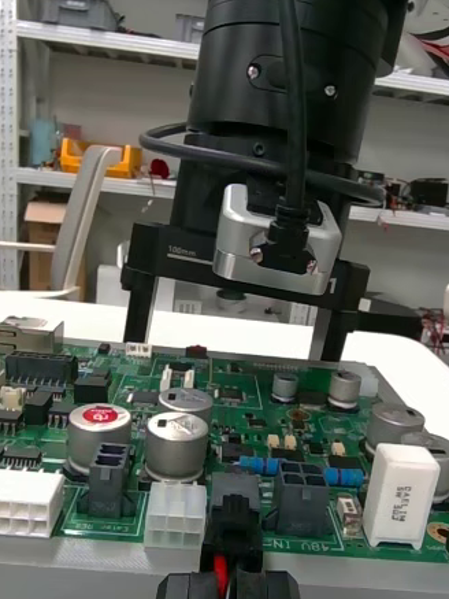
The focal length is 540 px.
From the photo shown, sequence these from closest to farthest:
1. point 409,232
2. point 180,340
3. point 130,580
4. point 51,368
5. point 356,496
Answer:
1. point 130,580
2. point 356,496
3. point 51,368
4. point 180,340
5. point 409,232

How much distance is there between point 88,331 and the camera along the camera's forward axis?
2.413 ft

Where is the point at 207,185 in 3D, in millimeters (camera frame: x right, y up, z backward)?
(-8, 51, -249)

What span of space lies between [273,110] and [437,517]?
17.3 centimetres

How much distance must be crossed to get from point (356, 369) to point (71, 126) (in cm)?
272.8

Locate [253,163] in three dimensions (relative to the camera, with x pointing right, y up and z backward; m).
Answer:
(0.012, 0.054, -0.220)

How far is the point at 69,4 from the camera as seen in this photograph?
2251mm

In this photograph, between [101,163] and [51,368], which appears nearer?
[51,368]

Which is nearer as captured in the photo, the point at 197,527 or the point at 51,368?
the point at 197,527

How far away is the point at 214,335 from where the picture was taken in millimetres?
781

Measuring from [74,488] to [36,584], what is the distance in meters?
0.03

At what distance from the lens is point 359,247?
294.9 cm

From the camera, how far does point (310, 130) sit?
0.779 feet

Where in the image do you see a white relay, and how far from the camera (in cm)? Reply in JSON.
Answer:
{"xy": [397, 492], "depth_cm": 12.9}

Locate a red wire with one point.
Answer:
(218, 568)

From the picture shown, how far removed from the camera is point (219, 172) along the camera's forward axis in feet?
0.81

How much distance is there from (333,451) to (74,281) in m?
1.03

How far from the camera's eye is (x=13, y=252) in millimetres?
2477

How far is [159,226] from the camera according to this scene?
24.8cm
